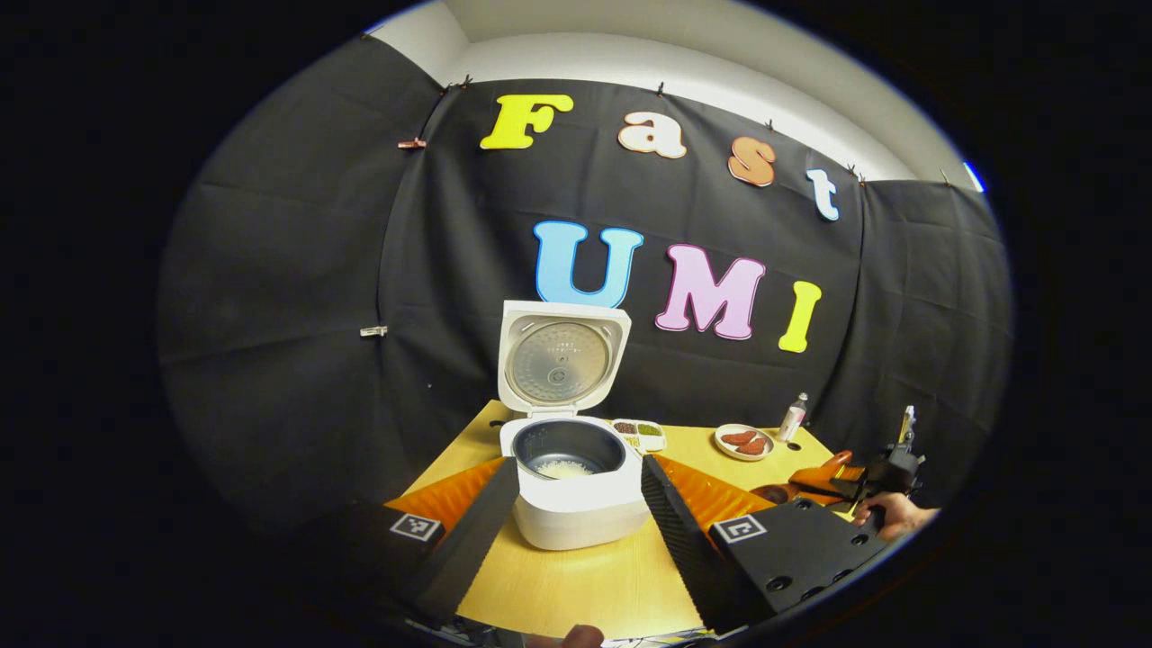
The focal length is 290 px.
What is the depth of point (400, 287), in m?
0.799
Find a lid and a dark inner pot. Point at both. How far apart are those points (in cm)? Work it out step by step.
Lid: pixel (562, 338), depth ≈ 51.1 cm
Dark inner pot: pixel (562, 439), depth ≈ 54.7 cm
Difference across the image ≈ 23.6 cm
Depth difference = 54.7 - 51.1 = 3.6 cm
Total distance = sqrt(difference across the image^2 + depth difference^2) = sqrt(23.6^2 + 3.6^2) = 23.9 cm
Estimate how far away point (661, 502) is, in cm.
10.2
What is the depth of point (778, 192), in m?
0.745
